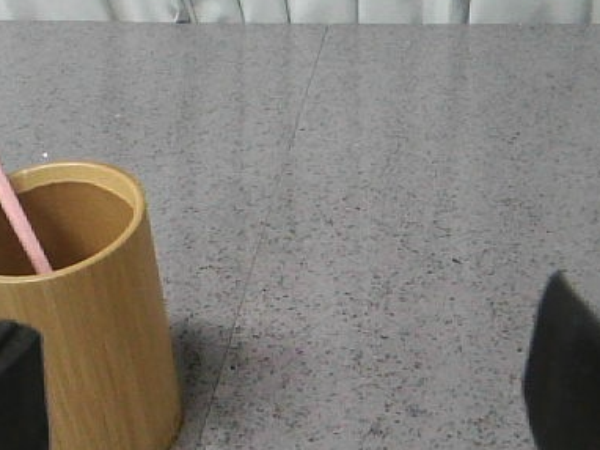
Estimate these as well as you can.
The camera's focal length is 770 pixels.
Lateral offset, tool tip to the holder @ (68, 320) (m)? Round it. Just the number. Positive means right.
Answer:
-0.08
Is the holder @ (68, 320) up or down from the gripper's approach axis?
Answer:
down
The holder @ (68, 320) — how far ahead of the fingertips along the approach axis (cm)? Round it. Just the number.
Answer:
16
